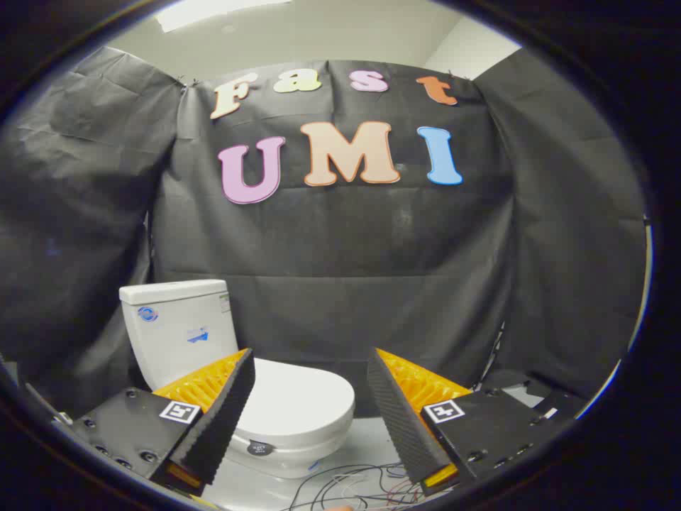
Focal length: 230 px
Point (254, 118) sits 81.4 centimeters from the camera.
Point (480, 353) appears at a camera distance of 87.7 centimeters.
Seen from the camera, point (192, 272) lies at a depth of 83.6 centimeters.
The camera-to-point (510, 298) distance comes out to 87.0 centimeters.
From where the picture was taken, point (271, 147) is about 81.2 centimeters away.
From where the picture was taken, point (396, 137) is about 81.5 centimeters away.
